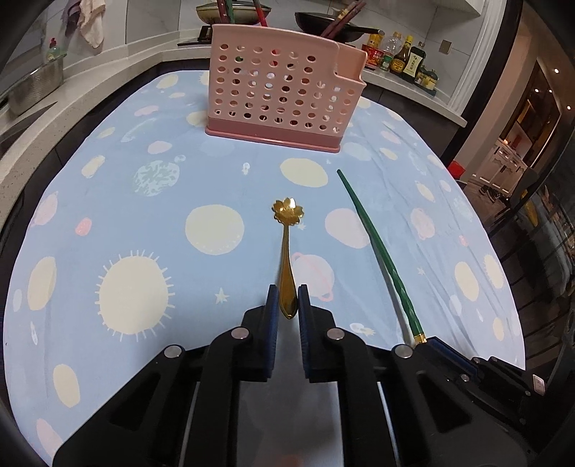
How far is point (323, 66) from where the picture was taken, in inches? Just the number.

7.3

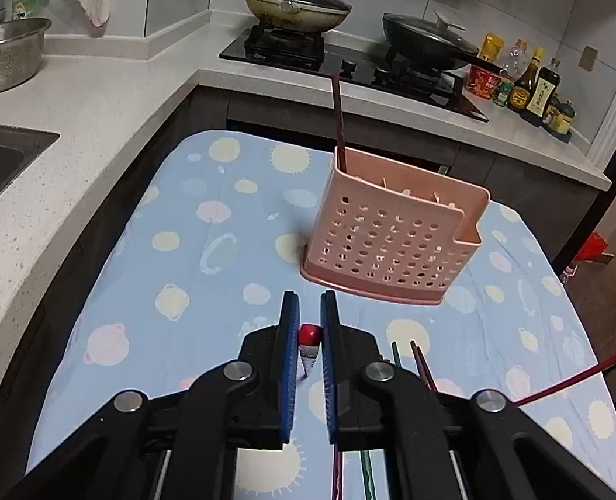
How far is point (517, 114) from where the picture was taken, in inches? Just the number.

44.4

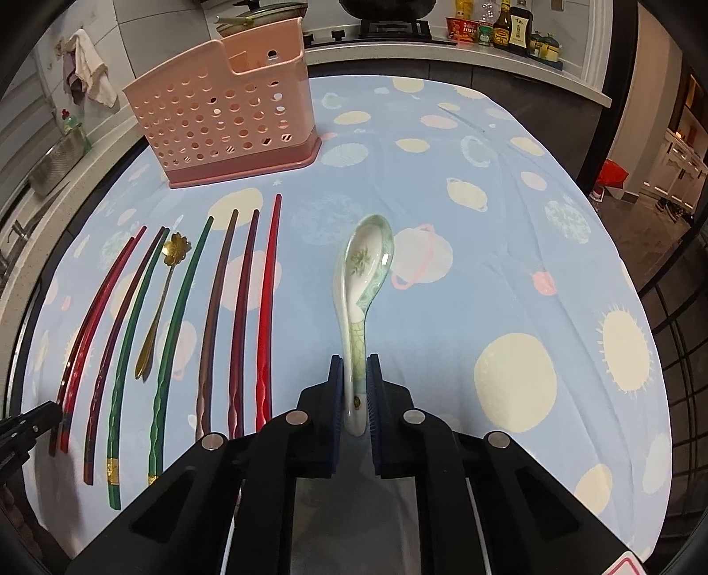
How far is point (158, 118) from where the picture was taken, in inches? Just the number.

6.8

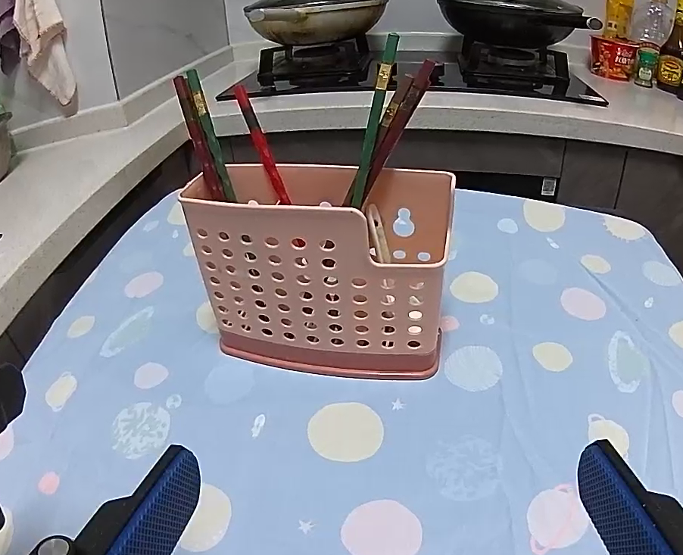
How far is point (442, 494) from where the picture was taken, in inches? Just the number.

10.7

